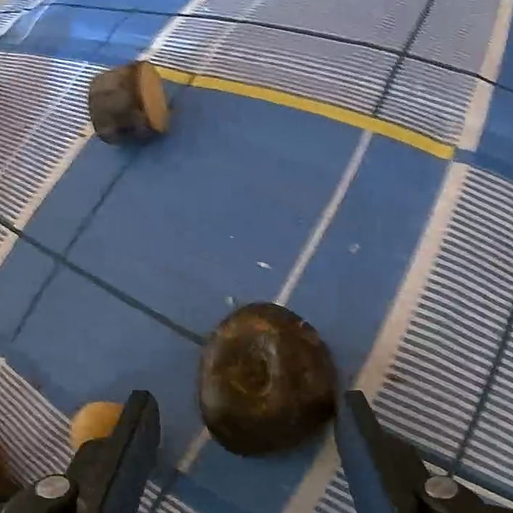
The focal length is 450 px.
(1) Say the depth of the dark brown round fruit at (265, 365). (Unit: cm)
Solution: Approx. 12.6 cm
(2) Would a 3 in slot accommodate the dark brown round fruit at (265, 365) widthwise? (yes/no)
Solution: Yes
